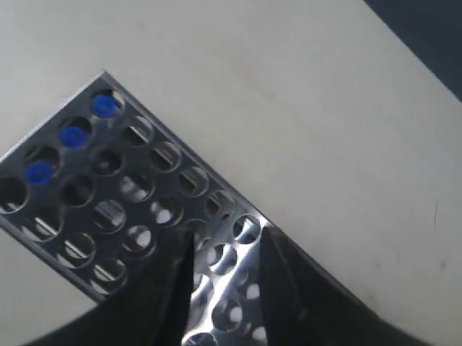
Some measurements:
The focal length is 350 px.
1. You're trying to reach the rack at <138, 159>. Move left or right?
Going by the photo, left.
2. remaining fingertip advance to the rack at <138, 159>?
The rack at <138, 159> is 12 centimetres ahead.
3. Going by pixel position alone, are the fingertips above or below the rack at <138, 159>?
In the image, the fingertips are below the rack at <138, 159>.
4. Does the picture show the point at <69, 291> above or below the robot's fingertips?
In the picture, the point at <69, 291> is below the robot's fingertips.
